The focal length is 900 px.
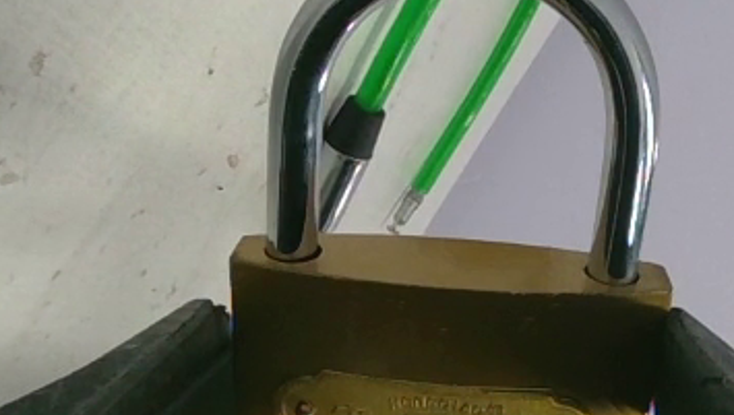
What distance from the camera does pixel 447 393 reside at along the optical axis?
0.135 metres

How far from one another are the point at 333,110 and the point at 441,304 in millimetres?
242

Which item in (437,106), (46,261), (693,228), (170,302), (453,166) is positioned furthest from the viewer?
(693,228)

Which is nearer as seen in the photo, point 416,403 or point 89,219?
point 416,403

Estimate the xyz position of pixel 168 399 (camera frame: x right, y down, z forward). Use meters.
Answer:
(-0.024, 0.023, 0.112)

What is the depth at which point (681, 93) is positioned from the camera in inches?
33.09

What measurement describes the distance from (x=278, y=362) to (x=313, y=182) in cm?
2.8

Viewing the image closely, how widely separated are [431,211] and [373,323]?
2.070ft

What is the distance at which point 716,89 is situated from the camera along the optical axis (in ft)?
2.748

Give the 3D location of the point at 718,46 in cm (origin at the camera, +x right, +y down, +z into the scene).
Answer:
(34.4, -15.8, 84.2)

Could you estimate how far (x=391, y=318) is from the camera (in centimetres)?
13.1

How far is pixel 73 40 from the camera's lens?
188 millimetres

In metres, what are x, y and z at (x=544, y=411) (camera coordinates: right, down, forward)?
(0.027, 0.031, 0.135)

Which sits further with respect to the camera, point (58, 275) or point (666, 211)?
point (666, 211)

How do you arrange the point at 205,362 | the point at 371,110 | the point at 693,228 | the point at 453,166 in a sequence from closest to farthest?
the point at 205,362
the point at 371,110
the point at 453,166
the point at 693,228

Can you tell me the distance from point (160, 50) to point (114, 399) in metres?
0.134

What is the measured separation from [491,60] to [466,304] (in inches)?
19.46

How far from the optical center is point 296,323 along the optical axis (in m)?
0.134

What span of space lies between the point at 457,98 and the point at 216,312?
0.468m

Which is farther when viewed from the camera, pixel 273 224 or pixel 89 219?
pixel 89 219

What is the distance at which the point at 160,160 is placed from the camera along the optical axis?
0.254m

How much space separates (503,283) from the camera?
13.0cm

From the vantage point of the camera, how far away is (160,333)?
0.128 metres
